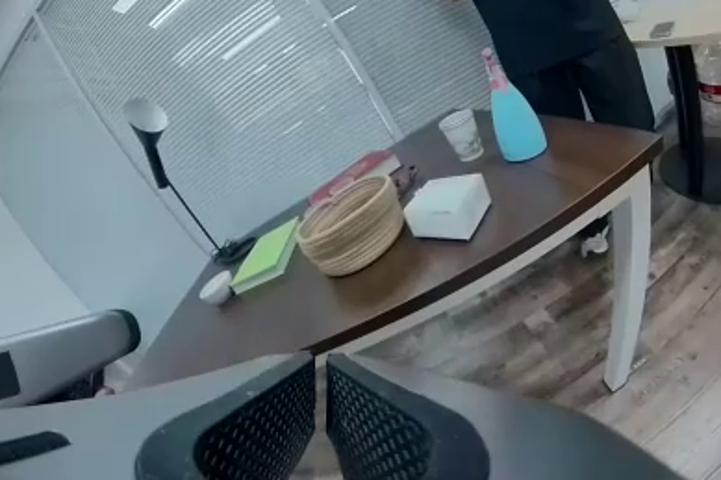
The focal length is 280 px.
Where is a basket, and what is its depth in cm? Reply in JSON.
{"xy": [349, 230], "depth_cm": 40.8}
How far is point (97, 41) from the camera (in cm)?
91.2
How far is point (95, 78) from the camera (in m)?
0.973
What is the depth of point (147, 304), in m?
1.406
